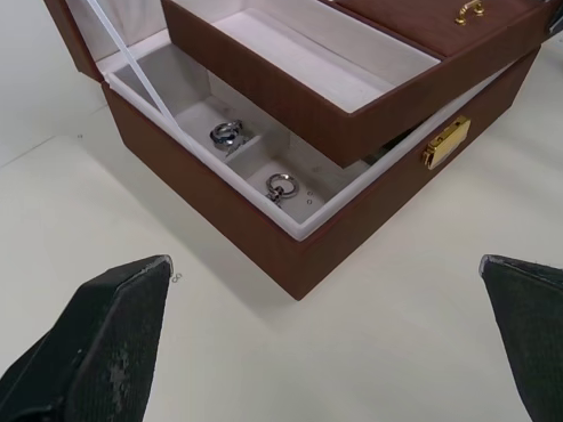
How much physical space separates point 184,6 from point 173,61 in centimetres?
3.5

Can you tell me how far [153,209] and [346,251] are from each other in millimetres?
123

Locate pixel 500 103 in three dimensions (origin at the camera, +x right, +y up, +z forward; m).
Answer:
(0.145, 0.071, 0.295)

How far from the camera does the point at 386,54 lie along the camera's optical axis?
0.779 feet

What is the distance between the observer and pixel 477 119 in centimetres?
27.7

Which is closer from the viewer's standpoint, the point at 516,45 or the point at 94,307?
the point at 94,307

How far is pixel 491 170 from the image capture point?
0.290 metres

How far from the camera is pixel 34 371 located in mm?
59

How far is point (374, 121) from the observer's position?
199 mm

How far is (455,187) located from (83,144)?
253 mm

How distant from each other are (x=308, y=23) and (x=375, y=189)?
0.382 ft

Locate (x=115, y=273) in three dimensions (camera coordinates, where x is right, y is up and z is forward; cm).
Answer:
(-3.0, -1.1, 8.2)

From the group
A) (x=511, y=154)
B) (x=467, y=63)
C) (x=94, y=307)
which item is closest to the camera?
(x=94, y=307)

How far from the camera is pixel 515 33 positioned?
240 millimetres

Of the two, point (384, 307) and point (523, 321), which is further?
point (384, 307)

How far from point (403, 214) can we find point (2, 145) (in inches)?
11.05

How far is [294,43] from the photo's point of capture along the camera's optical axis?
0.884 ft

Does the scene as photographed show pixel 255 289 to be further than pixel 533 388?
Yes

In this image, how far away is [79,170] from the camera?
0.304 meters

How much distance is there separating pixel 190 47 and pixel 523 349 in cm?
24.0

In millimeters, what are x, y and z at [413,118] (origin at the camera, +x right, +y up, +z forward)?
(65, 45, 219)

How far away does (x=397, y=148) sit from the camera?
22.2cm

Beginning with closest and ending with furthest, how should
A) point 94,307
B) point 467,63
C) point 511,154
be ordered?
point 94,307 < point 467,63 < point 511,154
